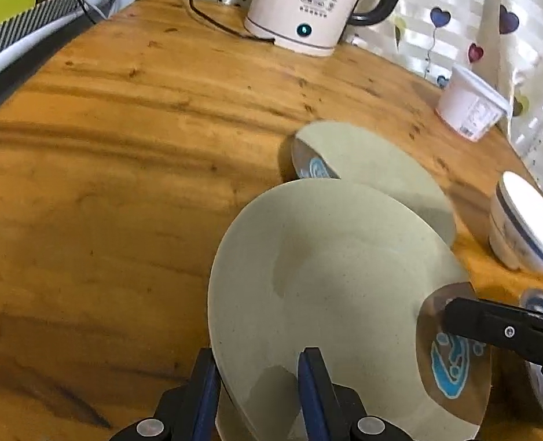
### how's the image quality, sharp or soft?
It's a bit soft and low-res, but the main objects are still easy to make out.

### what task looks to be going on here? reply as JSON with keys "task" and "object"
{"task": "gripping or moving a plate", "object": "pale greenish-grey plate"}

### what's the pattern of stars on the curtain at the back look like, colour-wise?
They're hearts, not stars, in mixed dark and greenish colours.

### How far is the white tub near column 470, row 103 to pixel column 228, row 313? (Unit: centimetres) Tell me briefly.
About 50.4 cm apart.

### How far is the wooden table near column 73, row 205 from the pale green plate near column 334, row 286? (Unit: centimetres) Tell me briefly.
Roughly 15.6 cm.

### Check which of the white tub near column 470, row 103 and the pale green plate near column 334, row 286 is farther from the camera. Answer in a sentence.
I'd go with the white tub.

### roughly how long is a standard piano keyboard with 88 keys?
An 88-key piano keyboard is about 1.2 metres long.

